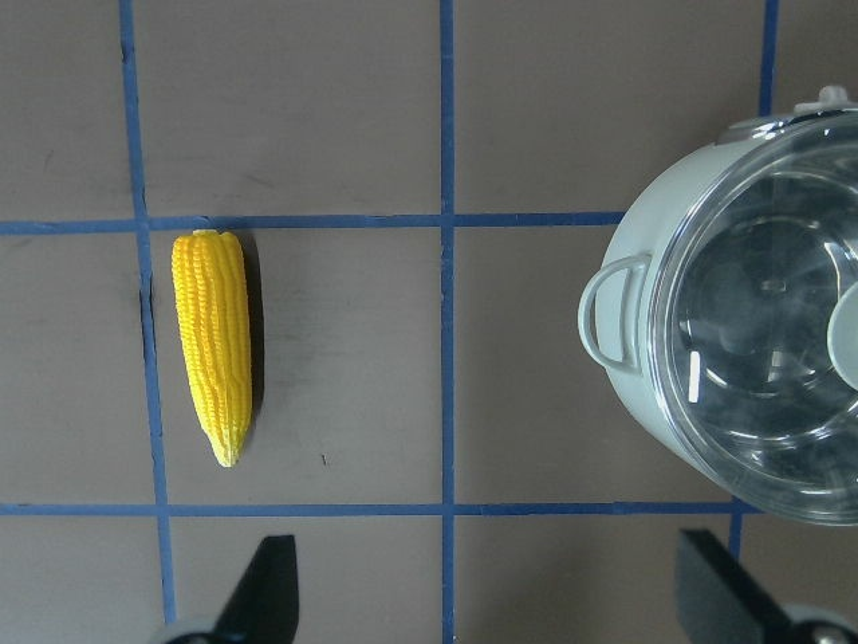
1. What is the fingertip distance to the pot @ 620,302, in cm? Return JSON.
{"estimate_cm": 27.3}
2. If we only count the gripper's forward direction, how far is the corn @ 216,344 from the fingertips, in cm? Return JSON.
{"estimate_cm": 29.8}
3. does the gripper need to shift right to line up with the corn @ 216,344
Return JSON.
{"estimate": false}
